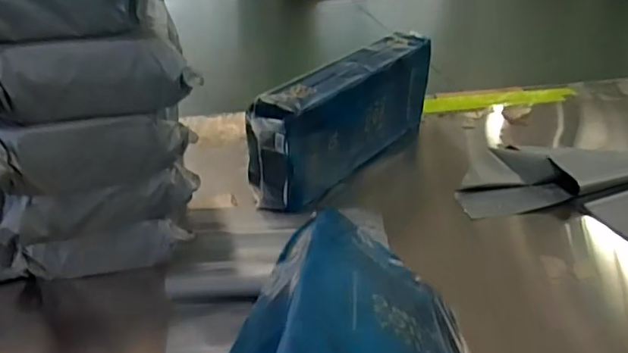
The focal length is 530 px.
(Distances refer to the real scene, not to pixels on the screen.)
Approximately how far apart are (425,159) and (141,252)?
75.7 cm

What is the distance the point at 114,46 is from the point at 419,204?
0.878m

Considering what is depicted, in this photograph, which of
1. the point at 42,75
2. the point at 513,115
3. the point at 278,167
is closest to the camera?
the point at 42,75

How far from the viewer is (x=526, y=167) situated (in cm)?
111.8

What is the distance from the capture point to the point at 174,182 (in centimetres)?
83.2

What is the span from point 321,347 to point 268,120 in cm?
62.5

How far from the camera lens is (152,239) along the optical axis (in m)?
0.884

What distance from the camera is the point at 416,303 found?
58.6 centimetres

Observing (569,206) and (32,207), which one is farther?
(569,206)

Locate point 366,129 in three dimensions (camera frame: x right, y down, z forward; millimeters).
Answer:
(114, -103, 1154)

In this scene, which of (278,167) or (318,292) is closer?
(318,292)

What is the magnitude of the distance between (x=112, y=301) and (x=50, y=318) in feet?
0.338

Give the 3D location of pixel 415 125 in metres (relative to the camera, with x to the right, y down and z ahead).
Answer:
(0.255, -0.129, 1.341)

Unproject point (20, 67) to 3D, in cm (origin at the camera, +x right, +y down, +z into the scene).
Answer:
(-36.4, -13.5, 66.1)

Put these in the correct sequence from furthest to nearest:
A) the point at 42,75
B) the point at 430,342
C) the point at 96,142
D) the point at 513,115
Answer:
the point at 513,115 > the point at 96,142 > the point at 42,75 > the point at 430,342

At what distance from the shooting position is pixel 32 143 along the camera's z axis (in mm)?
717

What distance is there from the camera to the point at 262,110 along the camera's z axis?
0.962 meters

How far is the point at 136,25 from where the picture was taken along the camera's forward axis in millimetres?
680

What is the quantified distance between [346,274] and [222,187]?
0.636m

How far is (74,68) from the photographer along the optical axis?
2.246ft

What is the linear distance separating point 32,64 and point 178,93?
7.11 inches

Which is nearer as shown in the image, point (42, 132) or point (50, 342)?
point (42, 132)

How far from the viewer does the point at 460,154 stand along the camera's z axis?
4.414 feet
